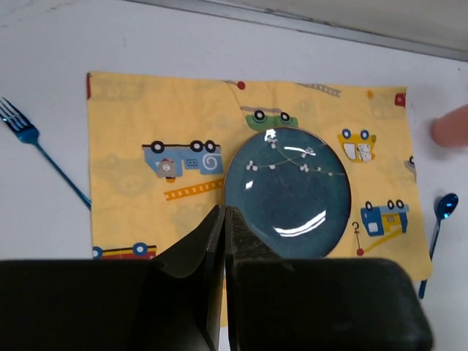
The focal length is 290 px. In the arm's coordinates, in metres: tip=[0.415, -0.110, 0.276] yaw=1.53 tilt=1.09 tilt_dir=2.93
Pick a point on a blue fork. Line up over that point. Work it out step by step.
Blue fork: at (30, 135)
Where the gripper would land: (173, 223)
Error right in the image ≈ -0.182 m
Error up in the image ≈ 0.109 m
Image right, in the arm's axes = (cos(yaw), sin(yaw)) = (cos(1.53), sin(1.53)) = (0.041, 0.999)
Image up, in the arm's axes = (-sin(yaw), cos(yaw)) = (-0.999, 0.041)
Move = error right * image right + error up * image up = -0.182 * (0.041, 0.999) + 0.109 * (-0.999, 0.041) = (-0.116, -0.177) m
New position = tip + move = (0.415, -0.110) + (-0.116, -0.177) = (0.299, -0.287) m
Length of the move = sqrt((-0.116)^2 + (-0.177)^2) = 0.212 m
Already lined up (within 0.02 m)? 0.212 >= 0.02, so no
